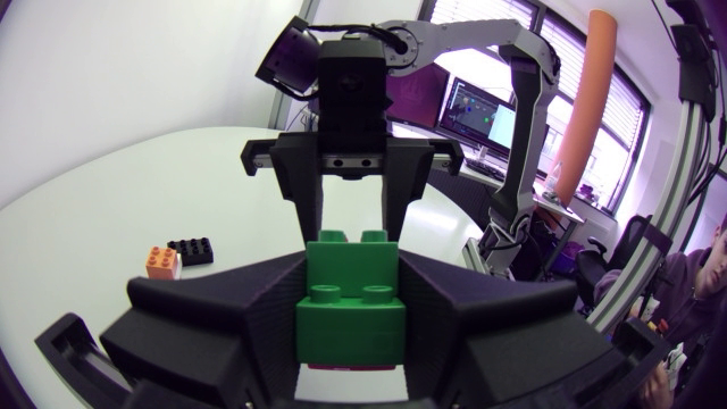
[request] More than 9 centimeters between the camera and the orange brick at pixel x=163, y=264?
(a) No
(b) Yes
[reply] (b)
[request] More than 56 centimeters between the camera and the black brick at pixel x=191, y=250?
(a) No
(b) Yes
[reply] (a)
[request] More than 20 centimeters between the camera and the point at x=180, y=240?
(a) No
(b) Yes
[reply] (b)
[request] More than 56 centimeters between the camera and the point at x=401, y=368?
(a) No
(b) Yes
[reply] (a)
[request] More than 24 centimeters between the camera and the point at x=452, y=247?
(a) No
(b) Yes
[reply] (b)
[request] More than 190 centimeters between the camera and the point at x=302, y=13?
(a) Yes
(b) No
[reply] (b)
